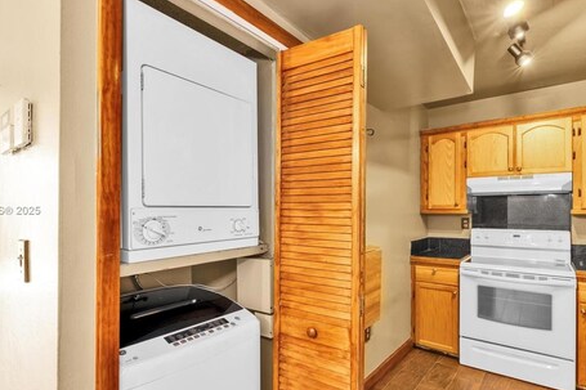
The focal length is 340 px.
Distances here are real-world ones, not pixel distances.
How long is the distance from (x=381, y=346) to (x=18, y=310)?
2.50 m

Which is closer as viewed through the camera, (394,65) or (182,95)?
(182,95)

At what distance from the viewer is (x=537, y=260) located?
3003 mm

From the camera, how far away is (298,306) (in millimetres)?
1345

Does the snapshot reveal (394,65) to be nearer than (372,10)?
No

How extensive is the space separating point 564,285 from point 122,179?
10.0 feet

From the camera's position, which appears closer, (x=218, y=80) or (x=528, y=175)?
(x=218, y=80)

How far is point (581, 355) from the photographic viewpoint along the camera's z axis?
2501mm

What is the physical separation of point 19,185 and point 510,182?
3452 millimetres

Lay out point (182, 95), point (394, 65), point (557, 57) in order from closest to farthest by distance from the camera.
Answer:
point (182, 95) < point (394, 65) < point (557, 57)

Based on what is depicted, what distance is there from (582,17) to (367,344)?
2.49m

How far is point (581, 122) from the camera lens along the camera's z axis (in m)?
2.83

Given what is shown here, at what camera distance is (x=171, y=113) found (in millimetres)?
1040

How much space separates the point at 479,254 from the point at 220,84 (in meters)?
3.11

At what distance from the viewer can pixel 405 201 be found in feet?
10.7

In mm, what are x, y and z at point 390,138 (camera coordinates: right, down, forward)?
(856, -490, 3009)

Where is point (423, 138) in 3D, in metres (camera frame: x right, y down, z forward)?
(1.36, -0.59, 3.61)

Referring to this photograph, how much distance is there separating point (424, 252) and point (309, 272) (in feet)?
8.40

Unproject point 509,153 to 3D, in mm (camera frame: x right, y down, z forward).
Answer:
(1961, -366, 3125)

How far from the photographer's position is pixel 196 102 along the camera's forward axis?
1.12 metres

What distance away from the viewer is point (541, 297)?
2.63 meters

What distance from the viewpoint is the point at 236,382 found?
3.89 ft

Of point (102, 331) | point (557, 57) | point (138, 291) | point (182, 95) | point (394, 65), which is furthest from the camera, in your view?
point (557, 57)
